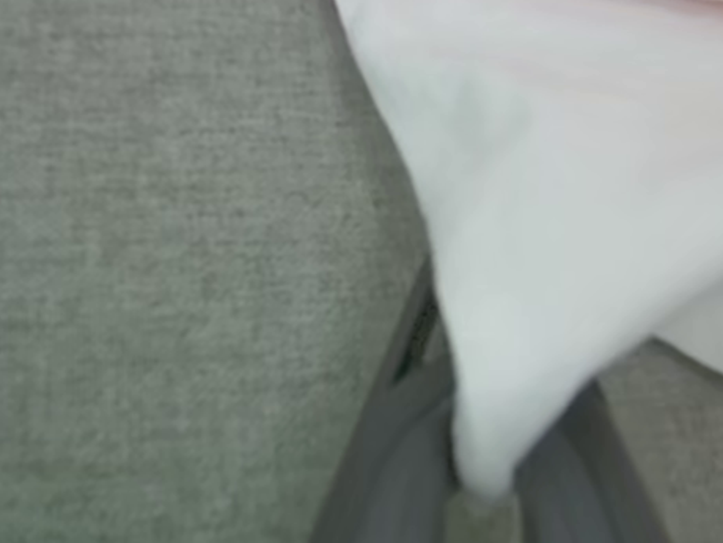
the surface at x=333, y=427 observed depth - 9.8 centimetres
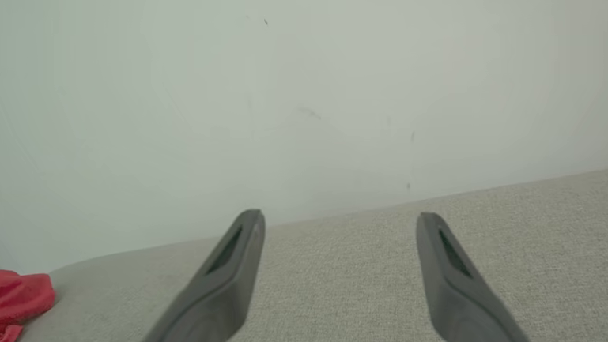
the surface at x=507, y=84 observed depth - 56.8 centimetres
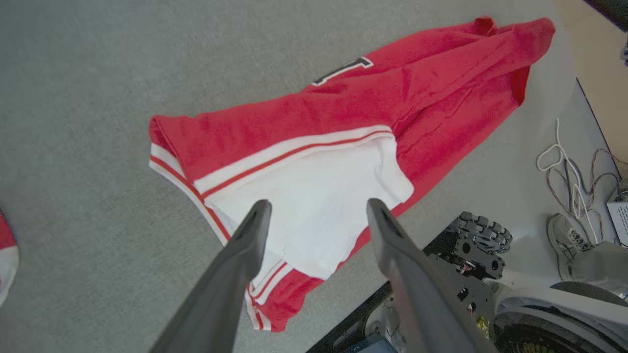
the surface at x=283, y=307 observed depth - 19.4 centimetres
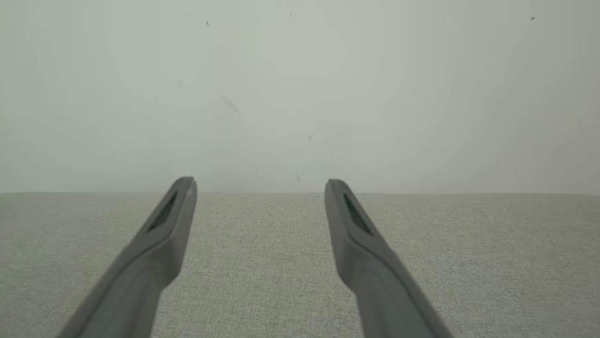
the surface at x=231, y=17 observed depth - 58.9 centimetres
